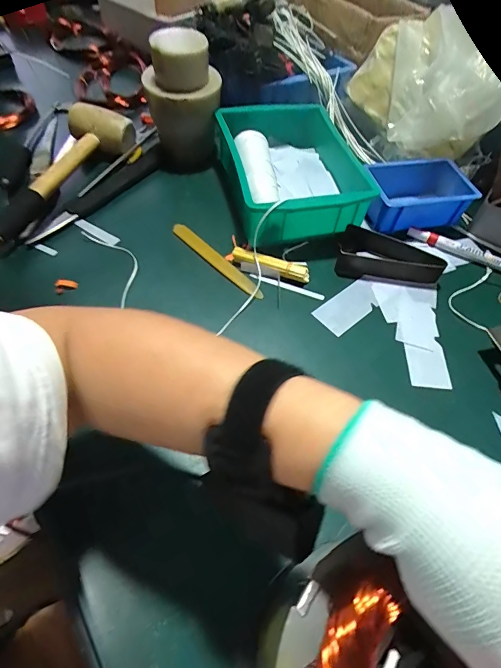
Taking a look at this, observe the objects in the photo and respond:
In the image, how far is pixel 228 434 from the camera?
182mm

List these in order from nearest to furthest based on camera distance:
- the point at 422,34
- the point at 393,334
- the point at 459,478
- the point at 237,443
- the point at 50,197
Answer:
1. the point at 459,478
2. the point at 237,443
3. the point at 393,334
4. the point at 50,197
5. the point at 422,34

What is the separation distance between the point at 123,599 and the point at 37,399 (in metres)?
0.190

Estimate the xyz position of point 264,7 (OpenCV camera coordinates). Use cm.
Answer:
(2.0, -45.3, 52.6)

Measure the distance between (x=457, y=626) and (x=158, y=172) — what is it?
1.987 feet

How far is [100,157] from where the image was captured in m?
0.544

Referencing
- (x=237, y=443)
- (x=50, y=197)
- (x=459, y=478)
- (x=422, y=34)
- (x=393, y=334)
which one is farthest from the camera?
(x=422, y=34)

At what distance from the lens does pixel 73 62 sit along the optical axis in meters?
0.678

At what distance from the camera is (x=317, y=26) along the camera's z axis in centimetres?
72.0

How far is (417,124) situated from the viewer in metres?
0.553

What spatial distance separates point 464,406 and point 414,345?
0.272ft

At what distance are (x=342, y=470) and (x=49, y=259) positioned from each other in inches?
18.33

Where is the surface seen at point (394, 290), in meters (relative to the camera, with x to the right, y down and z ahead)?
(0.185, -0.056, 0.489)

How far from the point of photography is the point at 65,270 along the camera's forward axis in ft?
1.602

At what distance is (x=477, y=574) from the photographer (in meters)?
0.125

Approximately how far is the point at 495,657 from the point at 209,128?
621 millimetres

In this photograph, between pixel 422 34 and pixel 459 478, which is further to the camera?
pixel 422 34

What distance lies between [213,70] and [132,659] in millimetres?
671

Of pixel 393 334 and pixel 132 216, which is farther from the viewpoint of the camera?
pixel 132 216

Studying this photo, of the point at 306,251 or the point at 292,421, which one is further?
the point at 306,251

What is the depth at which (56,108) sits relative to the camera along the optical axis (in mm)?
610

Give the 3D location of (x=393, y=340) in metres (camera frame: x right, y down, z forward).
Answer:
(0.167, 0.008, 0.442)

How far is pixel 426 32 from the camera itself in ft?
1.813
